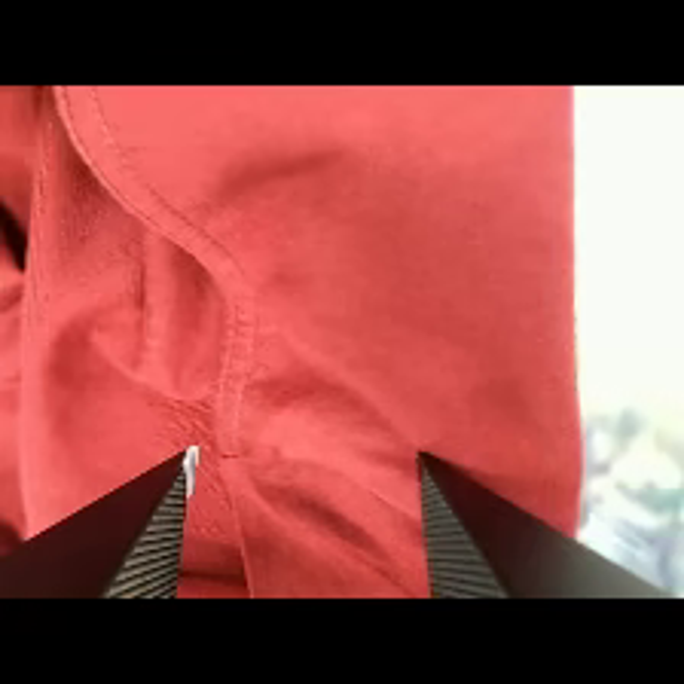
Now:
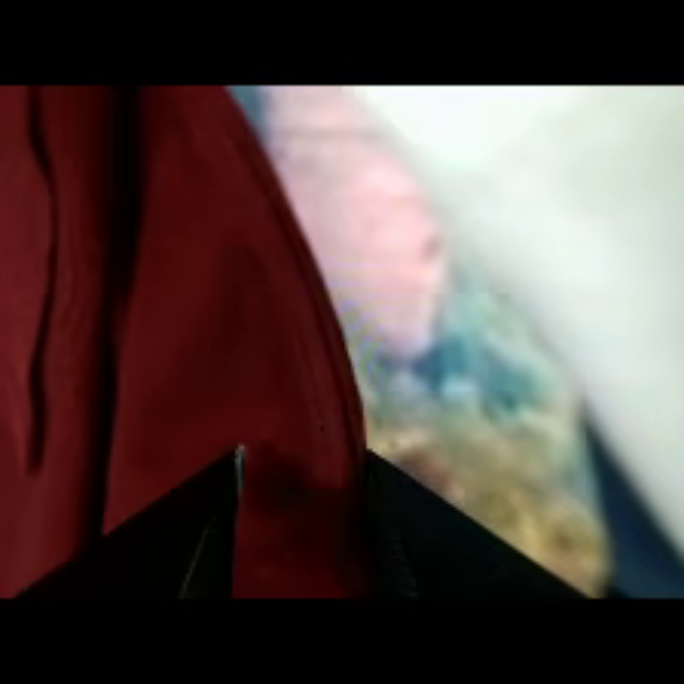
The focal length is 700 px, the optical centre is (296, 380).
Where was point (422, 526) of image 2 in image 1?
on the gripper
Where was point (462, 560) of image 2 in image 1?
on the gripper
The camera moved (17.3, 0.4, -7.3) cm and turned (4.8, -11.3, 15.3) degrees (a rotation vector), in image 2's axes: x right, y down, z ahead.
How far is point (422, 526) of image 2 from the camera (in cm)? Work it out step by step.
Same point in image 1: it moves with the camera, so can't triangulate
Depth ~ 14.8 cm
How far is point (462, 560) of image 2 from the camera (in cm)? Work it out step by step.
Same point in image 1: it moves with the camera, so can't triangulate
Depth ~ 13.4 cm
